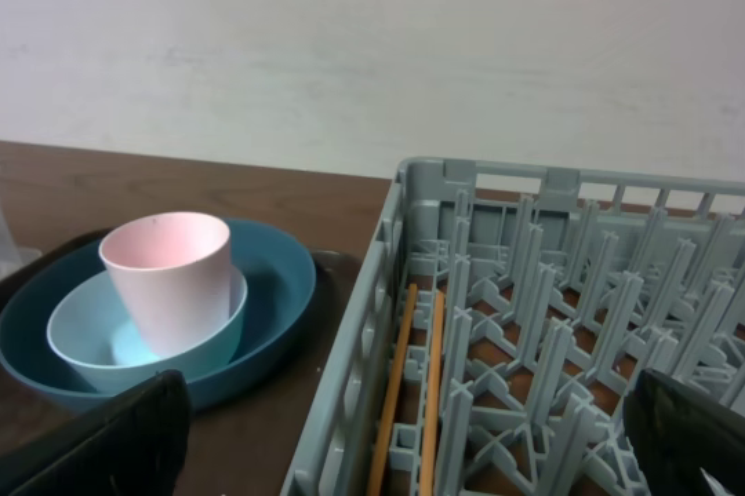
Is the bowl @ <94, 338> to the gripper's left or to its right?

left

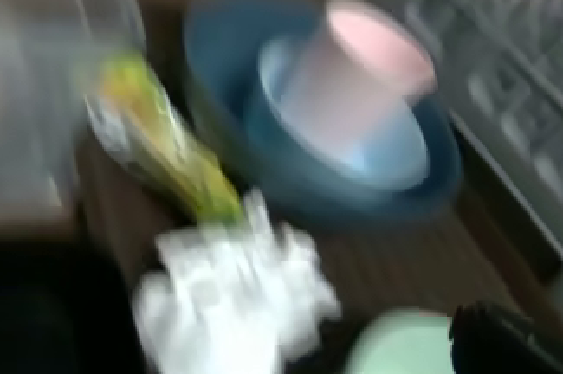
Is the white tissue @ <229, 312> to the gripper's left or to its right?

right

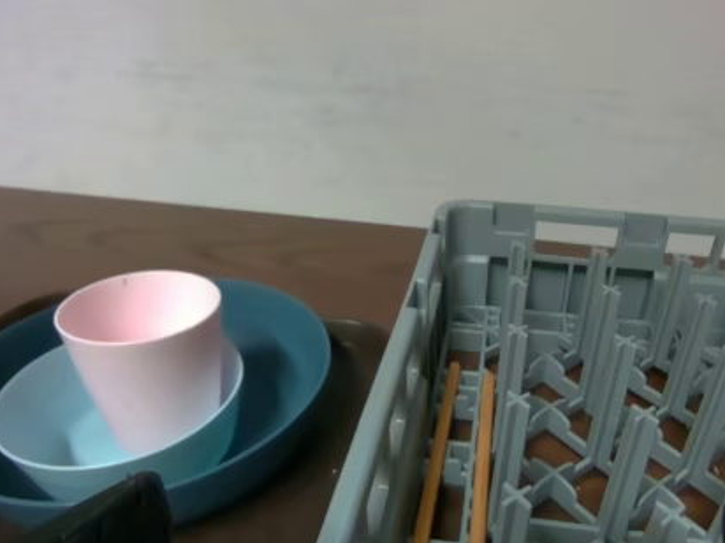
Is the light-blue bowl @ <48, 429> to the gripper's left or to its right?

left

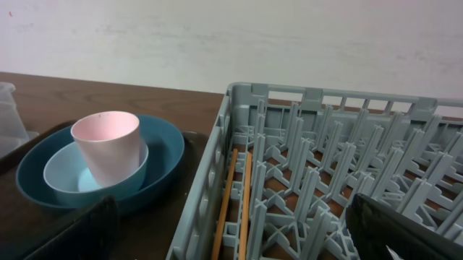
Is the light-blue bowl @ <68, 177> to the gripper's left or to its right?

left

